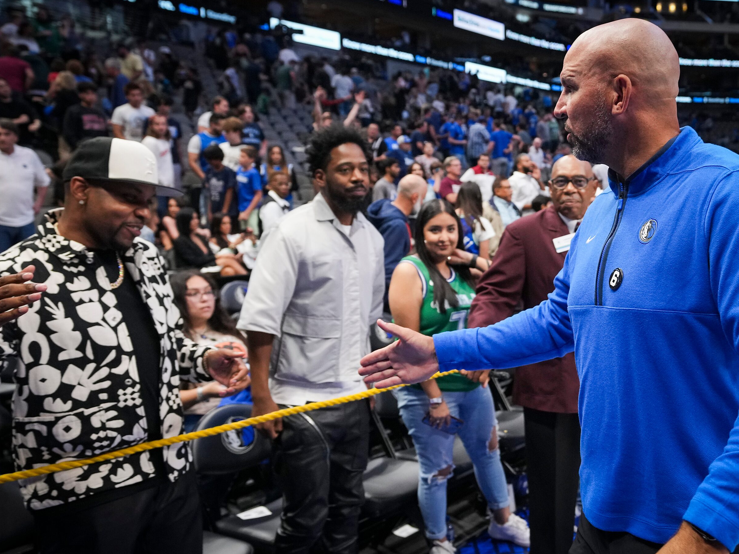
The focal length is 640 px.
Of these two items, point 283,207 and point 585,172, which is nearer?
point 585,172

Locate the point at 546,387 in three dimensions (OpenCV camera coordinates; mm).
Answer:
(716, 445, 2533)

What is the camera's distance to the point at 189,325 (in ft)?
12.1

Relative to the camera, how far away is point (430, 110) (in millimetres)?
16438

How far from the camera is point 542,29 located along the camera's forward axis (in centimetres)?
3137

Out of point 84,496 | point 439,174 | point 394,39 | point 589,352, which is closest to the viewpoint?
point 589,352

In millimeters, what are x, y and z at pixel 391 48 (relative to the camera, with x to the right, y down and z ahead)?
(800, -8116, 22551)

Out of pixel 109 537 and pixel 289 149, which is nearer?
pixel 109 537

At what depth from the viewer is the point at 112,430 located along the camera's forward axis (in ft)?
6.39

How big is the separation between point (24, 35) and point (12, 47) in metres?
1.84

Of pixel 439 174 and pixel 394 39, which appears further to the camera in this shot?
pixel 394 39

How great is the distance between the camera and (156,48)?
46.8 ft

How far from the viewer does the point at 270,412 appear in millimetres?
2534

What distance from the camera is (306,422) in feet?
8.26

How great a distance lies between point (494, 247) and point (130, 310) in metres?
4.77

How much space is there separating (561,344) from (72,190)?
1549mm

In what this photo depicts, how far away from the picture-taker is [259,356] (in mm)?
2549

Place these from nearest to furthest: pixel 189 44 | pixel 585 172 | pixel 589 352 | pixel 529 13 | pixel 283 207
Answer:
pixel 589 352 < pixel 585 172 < pixel 283 207 < pixel 189 44 < pixel 529 13

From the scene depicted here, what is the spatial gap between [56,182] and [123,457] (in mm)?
2522

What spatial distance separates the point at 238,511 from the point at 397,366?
242cm

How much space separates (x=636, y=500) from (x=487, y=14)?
28766mm

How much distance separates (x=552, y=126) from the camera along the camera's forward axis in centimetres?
1713

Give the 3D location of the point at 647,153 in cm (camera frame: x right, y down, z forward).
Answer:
(61, -27, 136)
